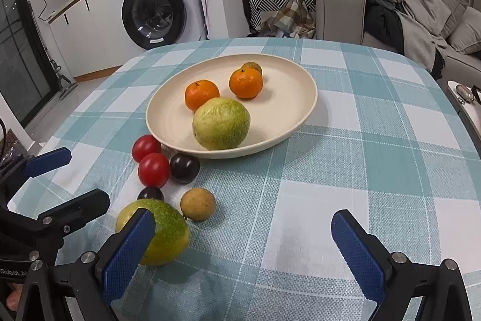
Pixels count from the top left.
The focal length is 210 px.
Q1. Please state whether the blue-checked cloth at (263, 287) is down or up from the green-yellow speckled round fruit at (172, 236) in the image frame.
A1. Down

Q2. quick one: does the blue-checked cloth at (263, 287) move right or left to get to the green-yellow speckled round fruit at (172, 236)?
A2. Left

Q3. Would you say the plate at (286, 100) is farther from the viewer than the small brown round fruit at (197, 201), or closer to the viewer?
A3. Farther

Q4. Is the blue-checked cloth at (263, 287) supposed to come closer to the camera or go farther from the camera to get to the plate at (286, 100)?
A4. Farther

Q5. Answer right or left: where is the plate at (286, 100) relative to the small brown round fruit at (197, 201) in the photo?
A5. Right

